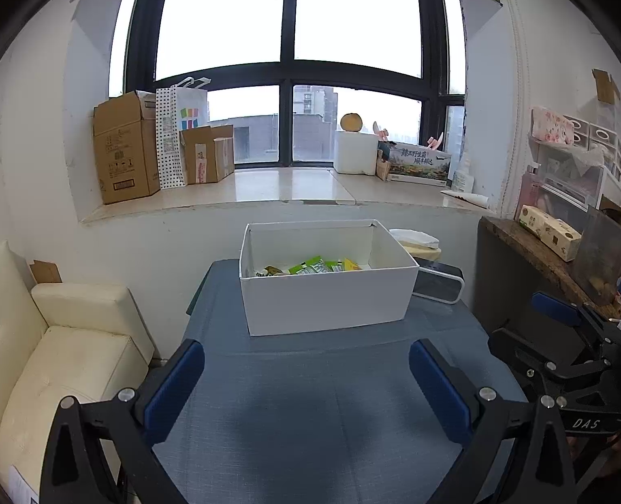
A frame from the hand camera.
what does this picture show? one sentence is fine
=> a robot's view of a table with a blue-grey cover holding an open white box with some small colorful packets inside, in front of a big window with boxes and bags on the sill and a cream armchair to the left.
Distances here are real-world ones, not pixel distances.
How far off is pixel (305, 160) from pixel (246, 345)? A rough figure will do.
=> 98 cm
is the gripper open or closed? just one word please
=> open
